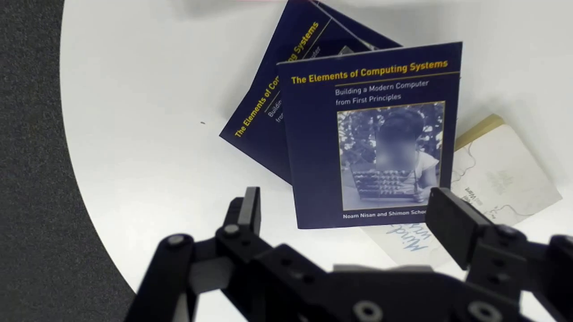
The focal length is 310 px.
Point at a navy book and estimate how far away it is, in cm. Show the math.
Location: (370, 99)
Edge pixels: (288, 147), (454, 130)
Span in pixels = sqrt((454 - 288)**2 + (147 - 130)**2) = 167 px
Actual span ~ 19.8 cm
Distance = focal length * actual span / span in pixels = 310 * 19.8 / 167 = 36.8 cm
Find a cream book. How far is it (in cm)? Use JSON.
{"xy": [500, 180], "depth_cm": 41.0}
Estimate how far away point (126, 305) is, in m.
1.69
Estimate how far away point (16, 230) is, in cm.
156.7
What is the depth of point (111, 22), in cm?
40.8
